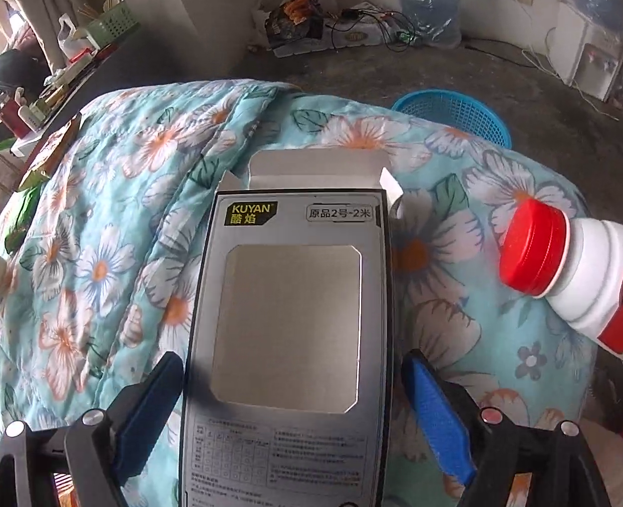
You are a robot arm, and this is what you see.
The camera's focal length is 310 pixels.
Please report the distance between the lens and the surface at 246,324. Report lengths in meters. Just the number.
0.108

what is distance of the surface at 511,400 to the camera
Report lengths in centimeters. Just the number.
10.2

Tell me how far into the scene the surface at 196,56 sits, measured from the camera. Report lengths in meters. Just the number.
1.025

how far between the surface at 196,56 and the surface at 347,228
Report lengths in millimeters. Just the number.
1308

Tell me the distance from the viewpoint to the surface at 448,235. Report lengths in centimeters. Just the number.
14.2

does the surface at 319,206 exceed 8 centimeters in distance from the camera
Yes

